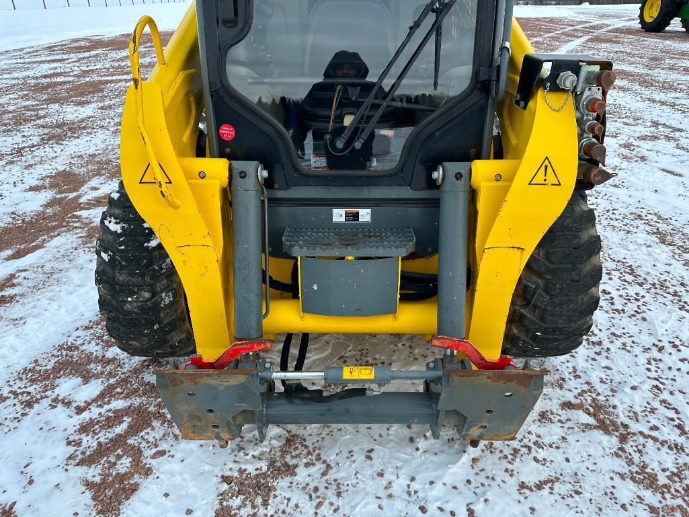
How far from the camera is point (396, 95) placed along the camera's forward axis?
2.38m

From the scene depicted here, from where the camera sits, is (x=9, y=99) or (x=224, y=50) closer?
(x=224, y=50)

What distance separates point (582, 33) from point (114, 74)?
1612 cm

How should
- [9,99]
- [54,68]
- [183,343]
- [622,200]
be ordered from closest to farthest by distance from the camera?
1. [183,343]
2. [622,200]
3. [9,99]
4. [54,68]

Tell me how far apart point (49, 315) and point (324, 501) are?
101 inches

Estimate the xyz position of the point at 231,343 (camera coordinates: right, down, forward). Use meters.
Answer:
(-0.57, 0.43, 2.48)

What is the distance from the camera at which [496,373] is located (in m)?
2.10

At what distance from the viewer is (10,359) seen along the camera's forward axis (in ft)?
10.5

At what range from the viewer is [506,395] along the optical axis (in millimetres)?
2158

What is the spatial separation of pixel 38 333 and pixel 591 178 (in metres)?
3.59

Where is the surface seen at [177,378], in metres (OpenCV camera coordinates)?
(-0.71, 0.51, 2.12)

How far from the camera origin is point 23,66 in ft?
44.4

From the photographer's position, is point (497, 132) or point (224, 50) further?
point (497, 132)

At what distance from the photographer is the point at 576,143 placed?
214 cm

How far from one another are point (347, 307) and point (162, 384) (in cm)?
92

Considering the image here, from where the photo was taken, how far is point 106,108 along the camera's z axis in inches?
370

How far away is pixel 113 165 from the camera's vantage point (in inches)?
267

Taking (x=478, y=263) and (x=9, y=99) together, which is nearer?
(x=478, y=263)

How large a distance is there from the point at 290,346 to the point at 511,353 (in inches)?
50.7

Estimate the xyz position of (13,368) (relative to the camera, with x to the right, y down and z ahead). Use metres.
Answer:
(-2.10, 0.70, 3.13)

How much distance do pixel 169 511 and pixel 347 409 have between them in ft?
3.05

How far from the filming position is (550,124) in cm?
214

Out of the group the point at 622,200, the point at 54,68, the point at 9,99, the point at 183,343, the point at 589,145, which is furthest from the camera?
the point at 54,68
